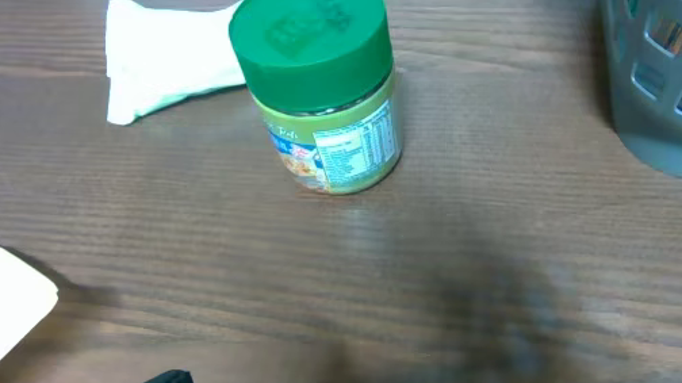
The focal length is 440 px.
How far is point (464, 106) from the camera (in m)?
0.27
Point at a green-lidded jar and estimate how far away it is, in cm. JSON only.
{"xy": [311, 42], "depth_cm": 17.5}
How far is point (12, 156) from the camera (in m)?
0.27
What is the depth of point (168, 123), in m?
0.28
